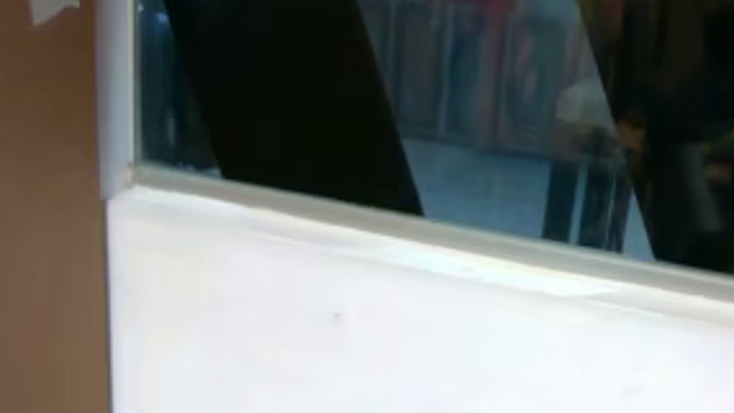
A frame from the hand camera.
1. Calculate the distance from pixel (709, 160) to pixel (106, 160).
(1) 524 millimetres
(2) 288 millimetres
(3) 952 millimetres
(1)
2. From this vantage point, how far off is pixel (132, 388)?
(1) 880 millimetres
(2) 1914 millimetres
(1)
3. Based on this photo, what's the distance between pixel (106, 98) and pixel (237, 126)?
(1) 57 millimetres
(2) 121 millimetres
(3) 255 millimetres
(2)
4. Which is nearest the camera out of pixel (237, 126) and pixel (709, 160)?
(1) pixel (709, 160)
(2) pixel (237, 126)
(1)
